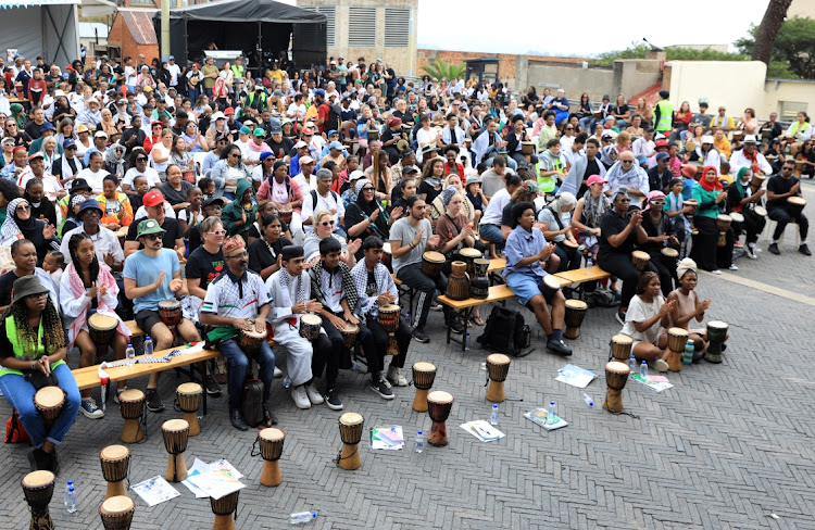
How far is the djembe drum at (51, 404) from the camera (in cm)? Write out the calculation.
Edge pixels: (49, 385), (49, 429)
Real size ≈ 33.1 cm
Apparent size = 429 - 385 = 44 px
Focal length ≈ 780 px
Distance = focal length · real size / apparent size = 780 · 33.1 / 44 = 586.8 cm
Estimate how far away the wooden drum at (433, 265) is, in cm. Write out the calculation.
Edge pixels: (434, 250), (434, 280)
Real size ≈ 33.6 cm
Apparent size = 280 - 250 = 30 px
Distance = focal length · real size / apparent size = 780 · 33.6 / 30 = 873.6 cm
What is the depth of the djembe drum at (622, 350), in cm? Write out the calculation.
Edge pixels: (621, 333), (621, 362)
Real size ≈ 29.7 cm
Apparent size = 362 - 333 = 29 px
Distance = focal length · real size / apparent size = 780 · 29.7 / 29 = 798.8 cm
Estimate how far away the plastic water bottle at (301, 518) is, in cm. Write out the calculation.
Edge pixels: (289, 519), (317, 516)
Real size ≈ 20.3 cm
Apparent size = √((317 - 289)² + (519 - 516)²) = 28 px
Distance = focal length · real size / apparent size = 780 · 20.3 / 28 = 565.5 cm
